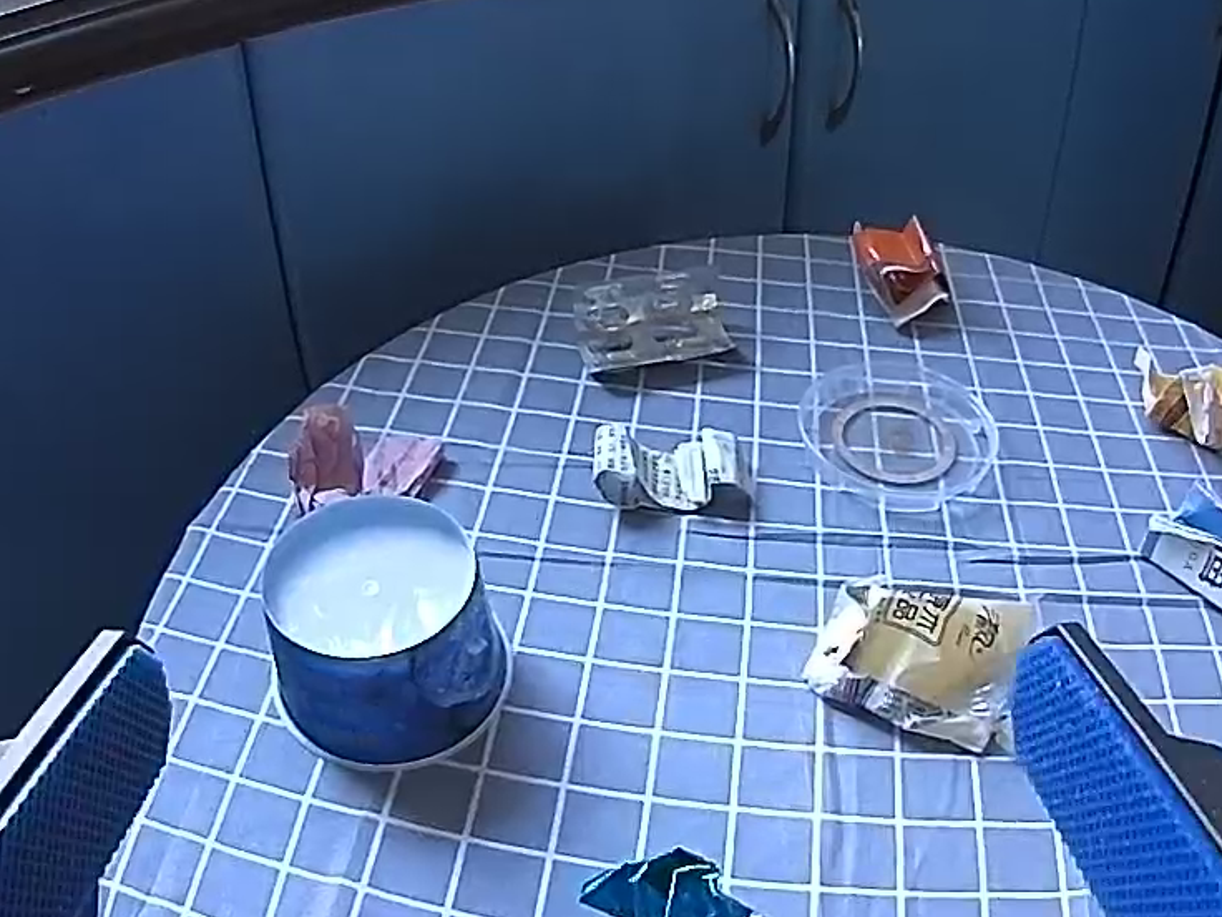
Would the test x > width / 2 evaluate to true for the blue cup?
=> no
With pixel columns counted from the left edge, is the blue cup's column minus the centre column positive or negative?
=> negative
